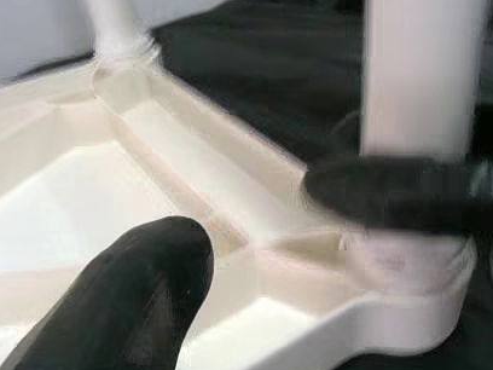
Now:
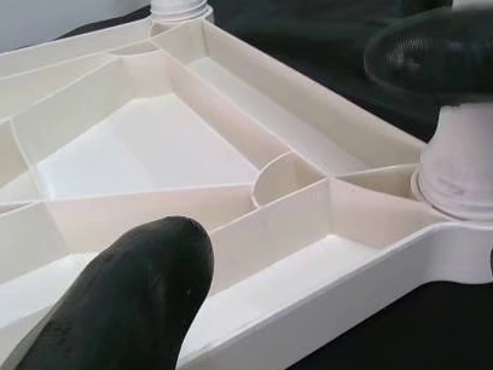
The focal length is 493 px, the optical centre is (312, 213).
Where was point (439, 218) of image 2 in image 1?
[366, 287]
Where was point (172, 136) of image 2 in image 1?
[107, 190]
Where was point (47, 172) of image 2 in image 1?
out of view
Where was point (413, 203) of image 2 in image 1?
[341, 271]
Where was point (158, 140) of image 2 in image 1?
[92, 196]
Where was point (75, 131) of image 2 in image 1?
[6, 186]
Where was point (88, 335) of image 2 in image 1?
on the gripper
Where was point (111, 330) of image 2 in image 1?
on the gripper
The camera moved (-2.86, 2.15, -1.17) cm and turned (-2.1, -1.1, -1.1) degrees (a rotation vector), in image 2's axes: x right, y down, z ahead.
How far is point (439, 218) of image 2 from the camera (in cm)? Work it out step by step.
Match in image 1: (366, 287)
Lens distortion: small
Without the rotation = (366, 287) rotated by (2.1, 1.1, 1.1) degrees = (374, 270)
Shift in x = 374 − 439 = -65 px
Pixels from centre = 374 − 312 = 62 px
Depth = (focal length × move right − pixels from centre × move ahead) ÷ shift = (493 × (-2.86) − 62 × (-1.17)) ÷ (-65) = (-1409.98 − (-72.54)) ÷ (-65) = -1337.44 ÷ (-65) = 20.6 cm
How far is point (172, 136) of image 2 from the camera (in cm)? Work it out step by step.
Match in image 1: (107, 190)
Lens distortion: small
Without the rotation = (107, 190) rotated by (2.1, 1.1, 1.1) degrees = (118, 168)
Shift in x = 118 − 172 = -54 px
Pixels from centre = 118 − 312 = -194 px
Depth = (focal length × move right − pixels from centre × move ahead) ÷ shift = (493 × (-2.86) − (-194) × (-1.17)) ÷ (-54) = (-1409.98 − 226.98) ÷ (-54) = -1636.96 ÷ (-54) = 30.3 cm
